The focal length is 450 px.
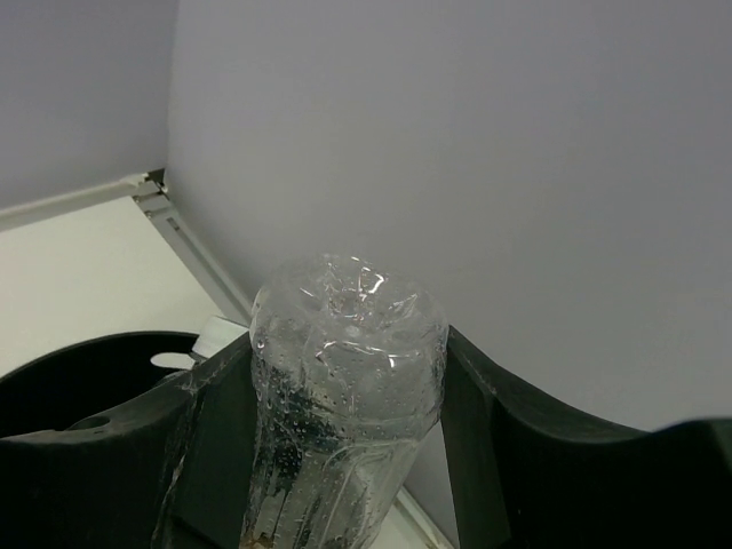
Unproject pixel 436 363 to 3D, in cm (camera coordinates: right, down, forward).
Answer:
(2.0, 2.4, 13.0)

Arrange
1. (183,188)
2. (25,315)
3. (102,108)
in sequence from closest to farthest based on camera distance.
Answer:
(25,315), (102,108), (183,188)

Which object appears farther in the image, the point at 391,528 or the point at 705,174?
the point at 391,528

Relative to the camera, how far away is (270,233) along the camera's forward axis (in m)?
0.524

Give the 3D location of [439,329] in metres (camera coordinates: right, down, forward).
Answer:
(0.022, 0.016, 0.139)

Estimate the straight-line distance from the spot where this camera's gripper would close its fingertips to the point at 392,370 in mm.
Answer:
28

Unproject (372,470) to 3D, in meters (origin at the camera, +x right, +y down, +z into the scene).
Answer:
(0.001, 0.058, 0.136)

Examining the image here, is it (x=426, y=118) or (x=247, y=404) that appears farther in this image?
(x=426, y=118)

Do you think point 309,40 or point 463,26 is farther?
point 309,40

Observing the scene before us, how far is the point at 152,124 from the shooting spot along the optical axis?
57.0 centimetres

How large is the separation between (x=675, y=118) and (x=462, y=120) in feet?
0.418

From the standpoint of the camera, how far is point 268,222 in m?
0.520

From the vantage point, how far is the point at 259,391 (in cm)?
12.8

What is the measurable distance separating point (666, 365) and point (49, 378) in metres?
0.352

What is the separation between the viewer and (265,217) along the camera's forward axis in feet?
1.698

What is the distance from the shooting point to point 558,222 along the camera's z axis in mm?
299

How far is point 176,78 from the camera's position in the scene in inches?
20.94

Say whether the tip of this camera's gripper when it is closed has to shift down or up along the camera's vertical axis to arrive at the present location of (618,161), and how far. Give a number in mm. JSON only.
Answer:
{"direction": "up", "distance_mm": 87}

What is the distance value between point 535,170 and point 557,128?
1.16 inches

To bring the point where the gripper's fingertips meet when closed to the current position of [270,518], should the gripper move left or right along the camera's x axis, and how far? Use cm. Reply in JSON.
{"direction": "left", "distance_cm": 2.6}

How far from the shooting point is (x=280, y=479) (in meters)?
0.132

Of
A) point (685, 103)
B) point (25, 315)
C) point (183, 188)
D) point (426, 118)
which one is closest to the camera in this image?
point (685, 103)

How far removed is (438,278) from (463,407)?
0.938ft

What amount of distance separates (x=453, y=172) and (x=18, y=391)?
290 mm

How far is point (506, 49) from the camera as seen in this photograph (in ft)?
0.915

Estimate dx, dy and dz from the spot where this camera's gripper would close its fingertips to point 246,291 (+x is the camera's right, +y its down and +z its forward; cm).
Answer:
(-15.2, -0.2, 43.7)

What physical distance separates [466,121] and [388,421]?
0.249 metres
